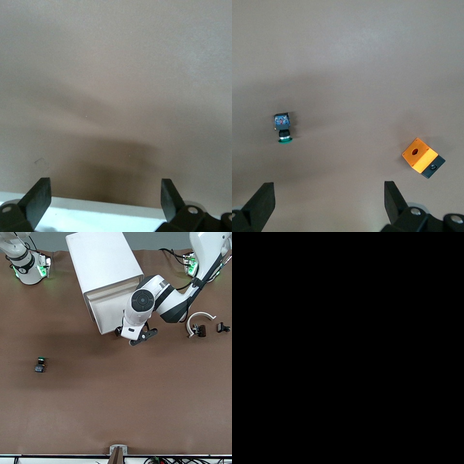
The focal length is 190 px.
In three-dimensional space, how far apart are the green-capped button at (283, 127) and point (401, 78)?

34.1 cm

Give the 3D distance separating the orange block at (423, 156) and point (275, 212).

48.1 cm

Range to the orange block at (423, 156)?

49.9 cm

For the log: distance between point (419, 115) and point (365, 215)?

37.8 cm

